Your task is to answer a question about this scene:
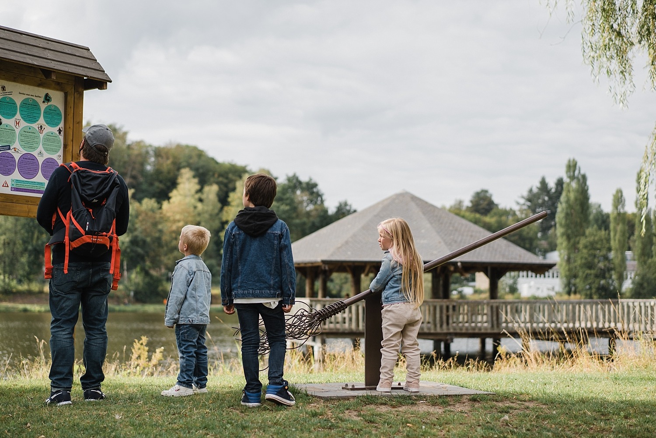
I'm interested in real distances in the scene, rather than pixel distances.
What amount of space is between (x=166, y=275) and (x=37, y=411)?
175ft

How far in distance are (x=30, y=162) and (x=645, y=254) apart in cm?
5166

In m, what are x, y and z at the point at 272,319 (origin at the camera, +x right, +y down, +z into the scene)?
(-0.39, 0.72, 4.66)

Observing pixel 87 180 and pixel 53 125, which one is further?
pixel 53 125

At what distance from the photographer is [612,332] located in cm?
1786

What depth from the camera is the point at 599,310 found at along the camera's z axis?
1761cm

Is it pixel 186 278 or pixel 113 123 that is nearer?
pixel 186 278

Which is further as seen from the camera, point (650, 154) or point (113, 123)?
point (113, 123)

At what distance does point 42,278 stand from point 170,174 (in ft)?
72.6

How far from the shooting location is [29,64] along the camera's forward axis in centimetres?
551

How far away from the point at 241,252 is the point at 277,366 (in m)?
0.84

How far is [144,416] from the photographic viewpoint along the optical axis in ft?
13.9

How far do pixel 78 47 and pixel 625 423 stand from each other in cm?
562

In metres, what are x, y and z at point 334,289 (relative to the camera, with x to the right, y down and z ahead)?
(0.48, 5.33, 49.78)

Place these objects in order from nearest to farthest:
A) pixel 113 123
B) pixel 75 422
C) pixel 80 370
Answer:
pixel 75 422 → pixel 80 370 → pixel 113 123

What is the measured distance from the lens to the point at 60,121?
5875 mm

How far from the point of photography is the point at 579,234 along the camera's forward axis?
53.8 m

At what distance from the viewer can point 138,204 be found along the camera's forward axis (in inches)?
2180

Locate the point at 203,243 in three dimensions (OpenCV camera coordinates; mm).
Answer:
(-1004, 196, 5289)

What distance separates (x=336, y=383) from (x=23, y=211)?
121 inches

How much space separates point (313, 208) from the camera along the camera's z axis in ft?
210

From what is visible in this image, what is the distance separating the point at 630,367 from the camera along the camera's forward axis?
891 centimetres

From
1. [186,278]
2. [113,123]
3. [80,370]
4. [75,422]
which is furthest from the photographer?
[113,123]
